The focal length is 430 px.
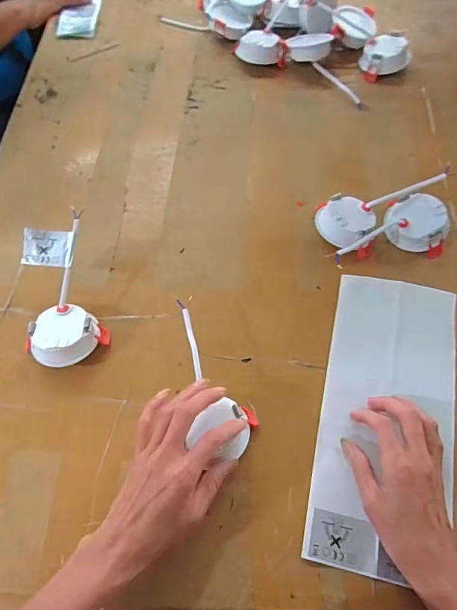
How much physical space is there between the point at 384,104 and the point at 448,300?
32.8 centimetres

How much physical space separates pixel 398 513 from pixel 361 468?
51 millimetres

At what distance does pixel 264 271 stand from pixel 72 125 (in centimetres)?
37.4

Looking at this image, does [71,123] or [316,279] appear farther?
[71,123]

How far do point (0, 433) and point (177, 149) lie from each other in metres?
0.419

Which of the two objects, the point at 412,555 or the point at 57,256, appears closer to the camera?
the point at 412,555

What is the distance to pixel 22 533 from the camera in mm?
391

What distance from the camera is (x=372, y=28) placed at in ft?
2.192

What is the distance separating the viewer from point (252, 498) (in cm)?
40.0

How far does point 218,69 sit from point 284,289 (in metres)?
0.407

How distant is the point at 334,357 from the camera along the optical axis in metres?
0.459

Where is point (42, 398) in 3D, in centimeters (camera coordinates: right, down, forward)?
(-19.4, 9.8, 44.4)

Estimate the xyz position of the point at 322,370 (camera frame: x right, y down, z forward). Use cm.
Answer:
(10.0, 6.9, 45.2)

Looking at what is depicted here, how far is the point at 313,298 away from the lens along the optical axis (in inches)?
19.19

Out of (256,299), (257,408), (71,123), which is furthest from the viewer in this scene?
(71,123)

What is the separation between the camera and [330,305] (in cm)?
48.3

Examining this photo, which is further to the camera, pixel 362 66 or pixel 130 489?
pixel 362 66

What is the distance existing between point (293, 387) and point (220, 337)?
9.5 cm

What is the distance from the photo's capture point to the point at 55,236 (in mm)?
476

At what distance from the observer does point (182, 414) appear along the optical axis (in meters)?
0.365

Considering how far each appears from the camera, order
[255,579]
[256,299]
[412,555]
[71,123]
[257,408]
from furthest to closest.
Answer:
[71,123] → [256,299] → [257,408] → [255,579] → [412,555]

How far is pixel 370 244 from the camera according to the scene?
0.512 metres

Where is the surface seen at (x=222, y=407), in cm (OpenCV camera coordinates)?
(-0.6, 9.8, 40.7)
